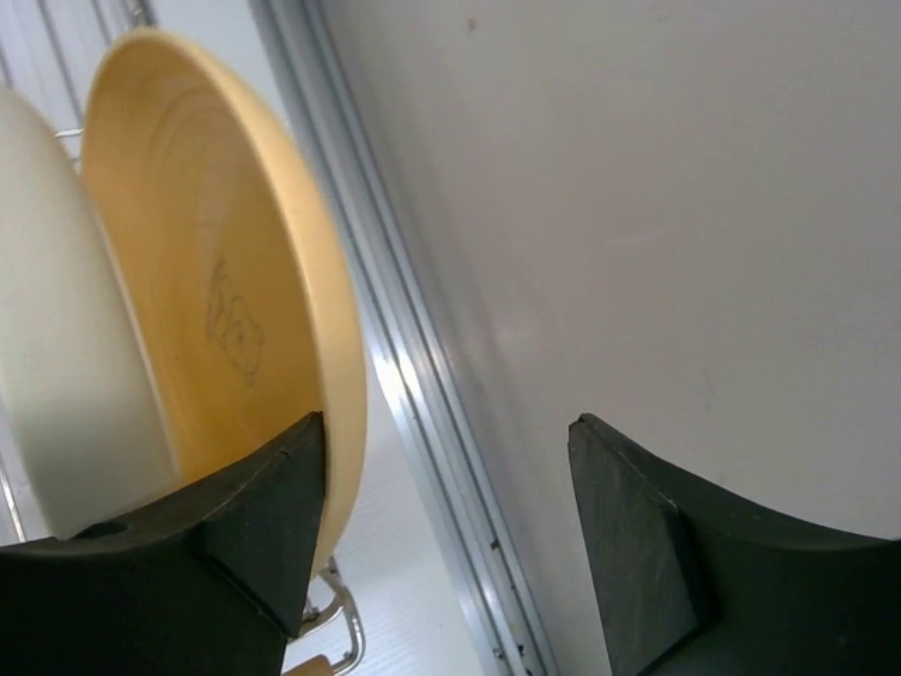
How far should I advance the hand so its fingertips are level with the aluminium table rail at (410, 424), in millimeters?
135

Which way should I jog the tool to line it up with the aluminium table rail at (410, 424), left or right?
left

